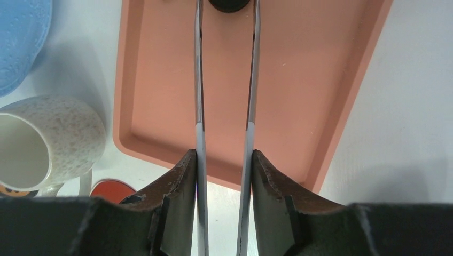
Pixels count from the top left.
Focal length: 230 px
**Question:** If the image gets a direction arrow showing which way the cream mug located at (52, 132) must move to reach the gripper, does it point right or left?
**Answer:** right

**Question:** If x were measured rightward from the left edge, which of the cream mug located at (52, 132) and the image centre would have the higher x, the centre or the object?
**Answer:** the centre

